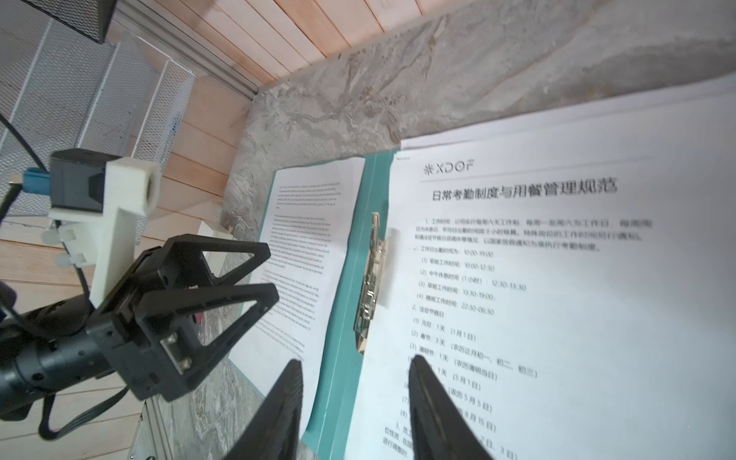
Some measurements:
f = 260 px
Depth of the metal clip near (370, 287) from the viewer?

0.255 meters.

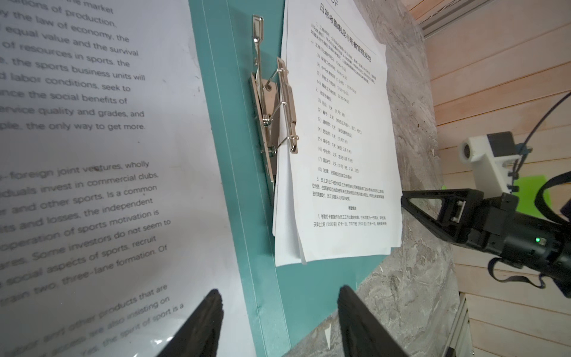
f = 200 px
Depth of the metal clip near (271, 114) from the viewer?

0.160 meters.

